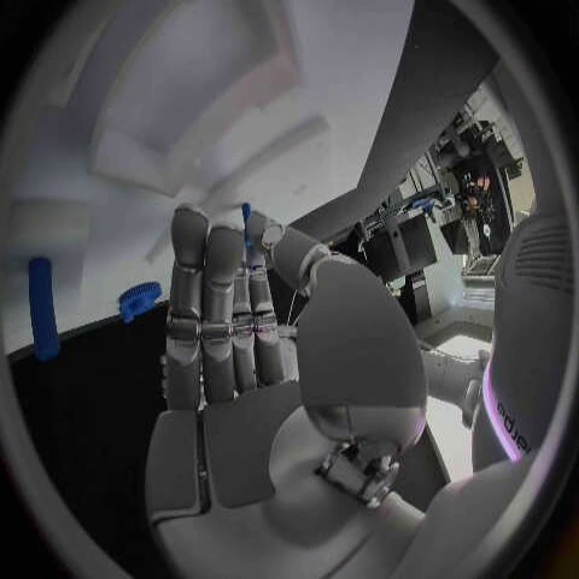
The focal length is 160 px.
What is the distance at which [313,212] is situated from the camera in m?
0.26

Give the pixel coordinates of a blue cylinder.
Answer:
(44, 309)

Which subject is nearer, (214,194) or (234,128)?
(234,128)

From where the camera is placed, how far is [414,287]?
2606mm

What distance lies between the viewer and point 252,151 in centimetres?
8.1

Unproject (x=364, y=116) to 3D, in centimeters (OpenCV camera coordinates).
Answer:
(5.6, -9.6, 8.1)

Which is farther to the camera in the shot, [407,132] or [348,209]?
[348,209]

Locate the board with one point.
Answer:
[182,72]

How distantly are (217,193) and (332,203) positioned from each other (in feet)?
0.68

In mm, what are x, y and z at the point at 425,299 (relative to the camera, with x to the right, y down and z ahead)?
(2806, 176, 2549)

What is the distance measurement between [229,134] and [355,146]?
0.11 metres

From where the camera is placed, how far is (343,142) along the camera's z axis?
4.14 inches

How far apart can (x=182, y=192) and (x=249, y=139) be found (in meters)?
0.05

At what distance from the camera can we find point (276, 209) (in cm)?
17.3

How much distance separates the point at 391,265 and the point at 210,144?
1.32 metres

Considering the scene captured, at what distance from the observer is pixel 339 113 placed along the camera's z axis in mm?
75

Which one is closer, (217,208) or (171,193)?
(171,193)

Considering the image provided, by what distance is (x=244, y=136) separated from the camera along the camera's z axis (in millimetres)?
69

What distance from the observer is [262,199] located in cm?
13.7
